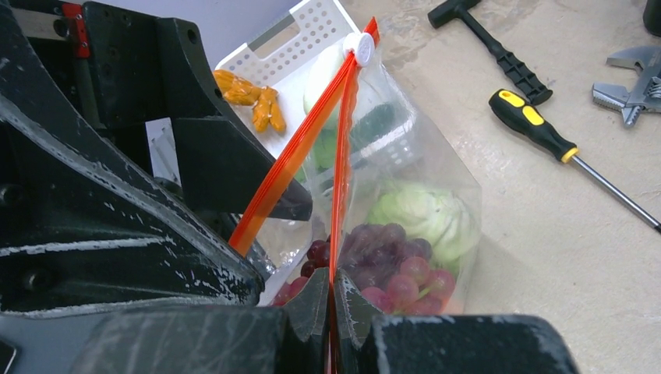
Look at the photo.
| depth to point column 348, row 308 (centimetres) | 9.0 |
| point column 529, row 62 vs point column 594, row 139 depth delta (centimetres) | 6.2 |
| measured depth of point column 447, row 322 (centimetres) | 3.4 |
| point column 624, row 294 distance from viewpoint (centimetres) | 27.1 |
| distance between point column 348, row 308 and point column 447, row 322 (centimetres) | 6.0 |
| point column 458, row 16 camera depth (centimetres) | 45.1 |
| point column 458, row 16 → point column 624, row 294 length (centimetres) | 37.3 |
